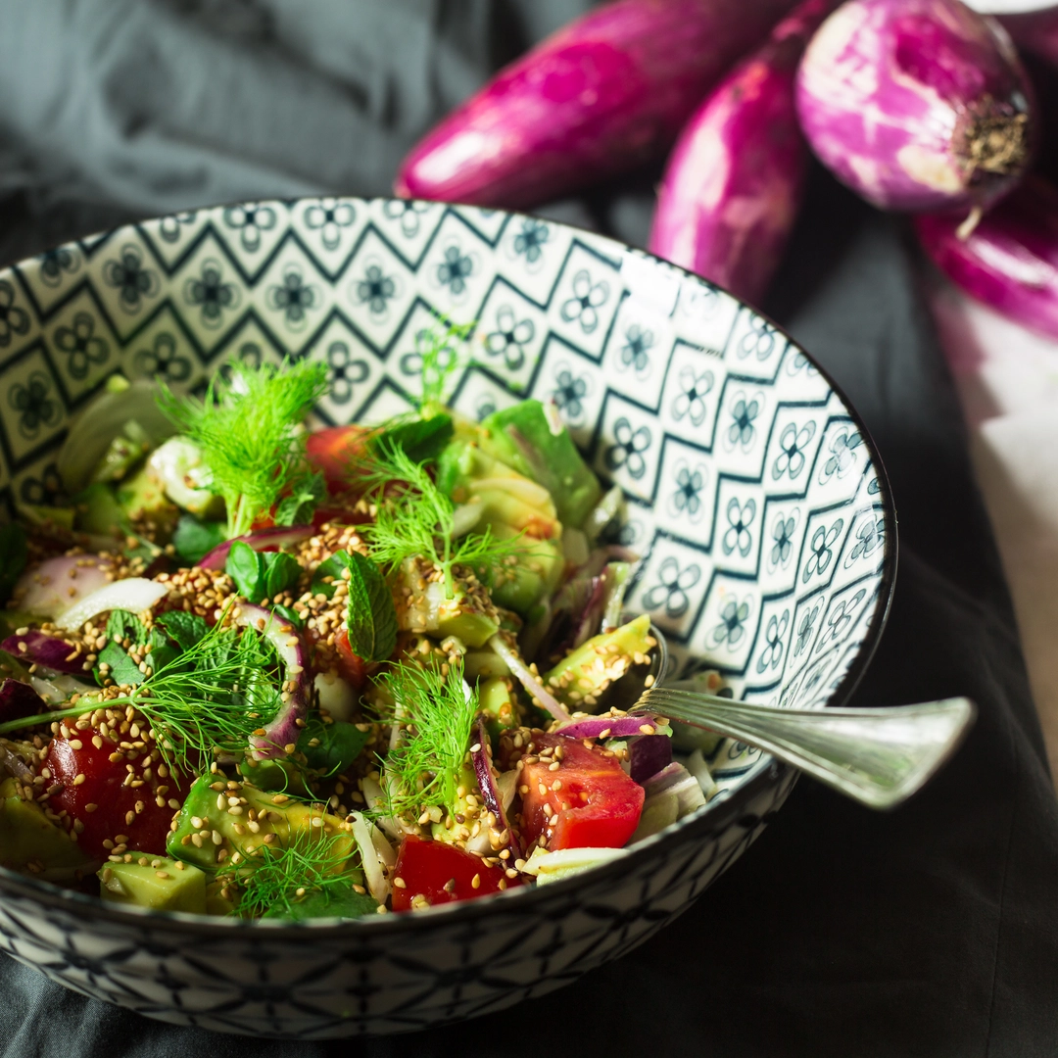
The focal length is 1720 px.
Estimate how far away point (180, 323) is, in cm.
50.2
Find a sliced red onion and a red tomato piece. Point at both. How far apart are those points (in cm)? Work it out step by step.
Sliced red onion: at (292, 680), depth ≈ 40.2 cm
Red tomato piece: at (111, 793), depth ≈ 39.0 cm
Difference across the image ≈ 4.6 cm
Depth difference = 40.2 - 39.0 = 1.2 cm
Distance = √(difference across the image² + depth difference²) = √(4.6² + 1.2²) = 4.8 cm
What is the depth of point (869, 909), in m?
0.405
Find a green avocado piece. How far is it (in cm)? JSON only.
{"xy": [247, 824], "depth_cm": 38.2}
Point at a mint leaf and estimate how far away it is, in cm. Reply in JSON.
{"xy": [369, 609], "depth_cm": 40.3}
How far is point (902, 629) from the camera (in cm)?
47.2
